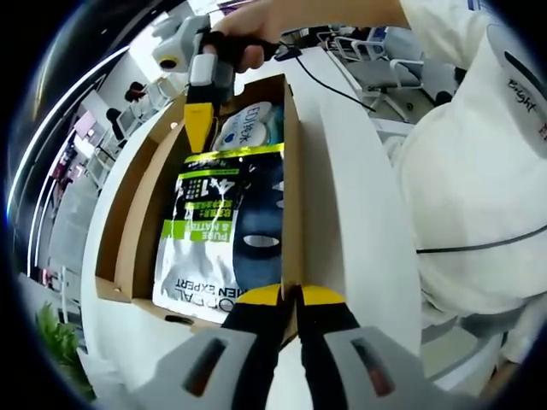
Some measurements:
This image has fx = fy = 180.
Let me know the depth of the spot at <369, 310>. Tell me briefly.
The range from the camera to the spot at <369, 310> is 14 centimeters.
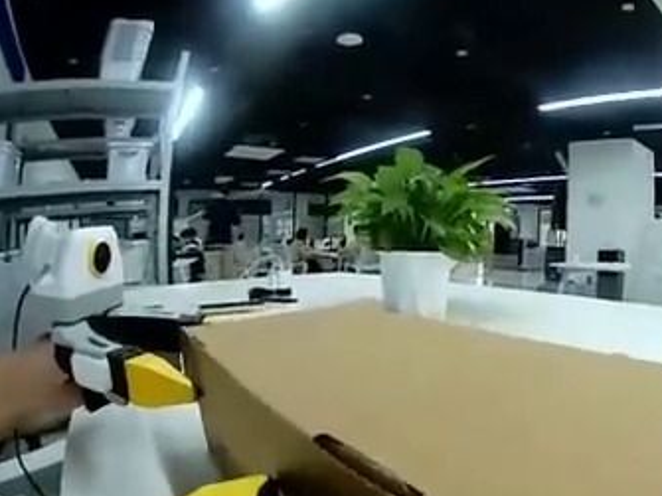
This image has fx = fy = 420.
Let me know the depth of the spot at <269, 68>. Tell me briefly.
The range from the camera to the spot at <269, 68> is 377 centimeters.
